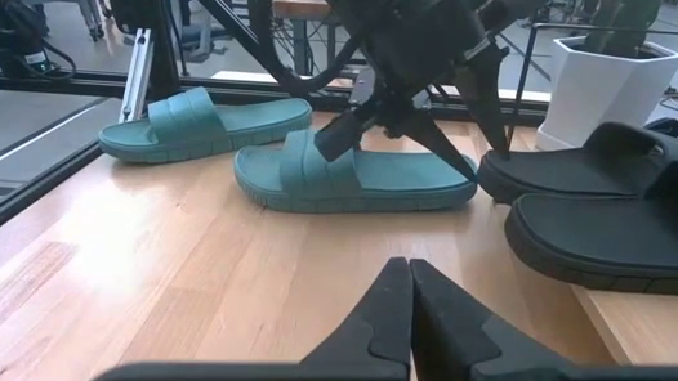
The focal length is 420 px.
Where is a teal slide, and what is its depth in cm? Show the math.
Location: (192, 129)
Opposite edges: (99, 143), (305, 100)
Size in the image = sqrt((305 - 99)^2 + (143 - 100)^2) = 210 px
Physical size: about 25.6 cm
Distance = focal length * physical size / size in the image = 420 * 25.6 / 210 = 51.2 cm
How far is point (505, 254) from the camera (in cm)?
38.4
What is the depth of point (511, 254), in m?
0.384
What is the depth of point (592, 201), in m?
0.330
